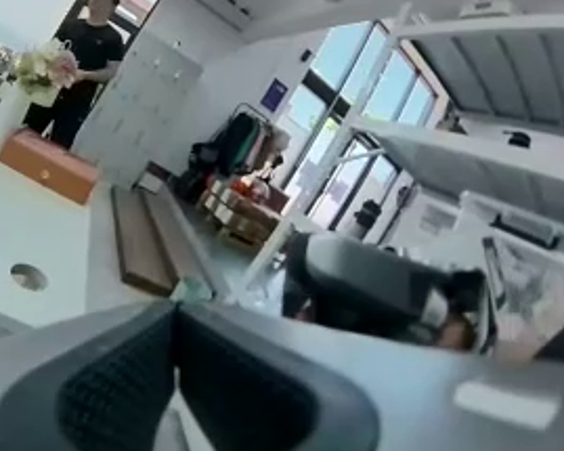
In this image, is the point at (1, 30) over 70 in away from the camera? yes
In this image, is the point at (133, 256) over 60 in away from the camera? yes
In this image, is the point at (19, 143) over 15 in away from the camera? yes
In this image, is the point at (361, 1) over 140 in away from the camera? no
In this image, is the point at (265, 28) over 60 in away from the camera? yes
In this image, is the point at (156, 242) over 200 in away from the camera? no
